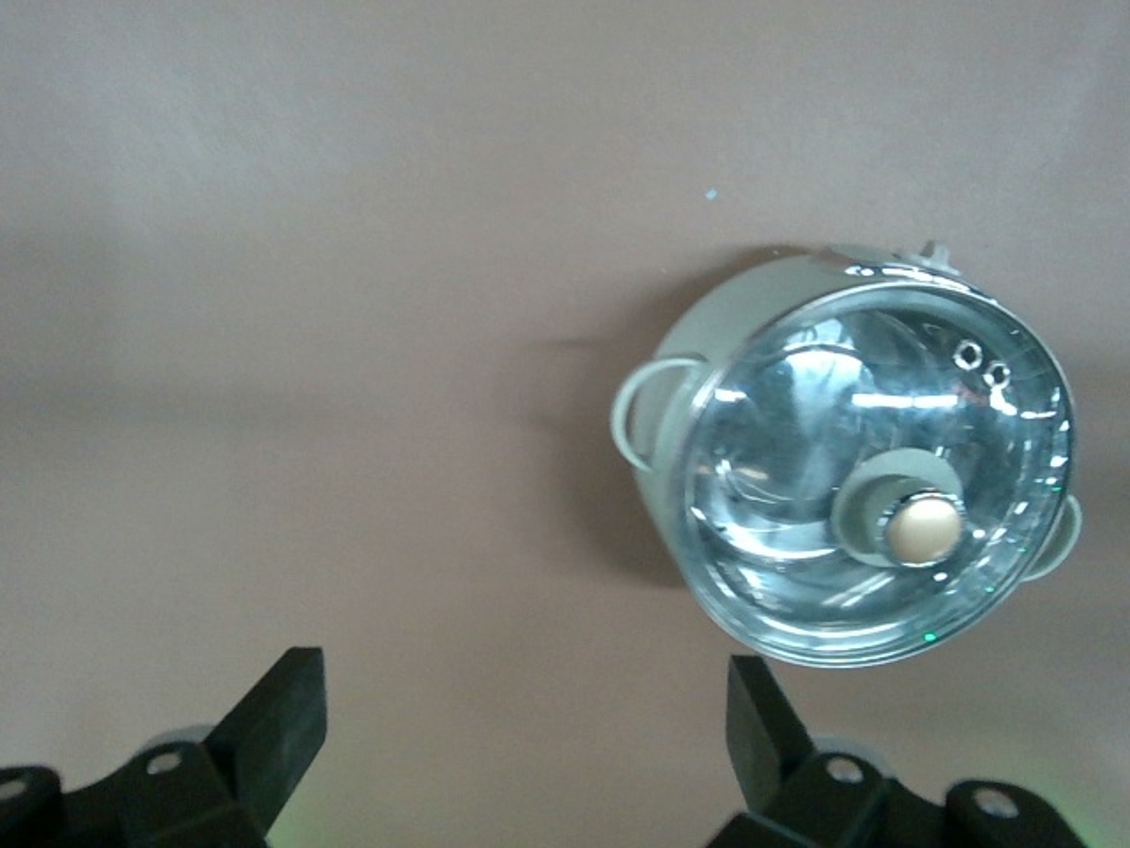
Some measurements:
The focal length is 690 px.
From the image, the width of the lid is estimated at 0.232 meters.
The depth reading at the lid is 0.355 meters.
